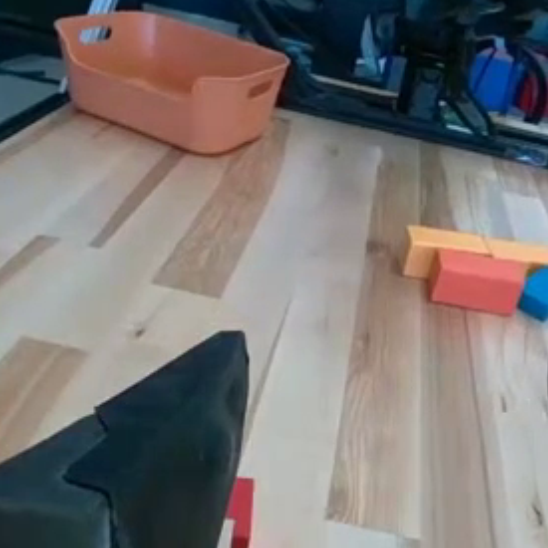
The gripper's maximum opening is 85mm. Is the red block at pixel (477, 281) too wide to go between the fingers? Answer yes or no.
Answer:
no
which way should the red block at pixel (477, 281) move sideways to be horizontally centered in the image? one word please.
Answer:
left
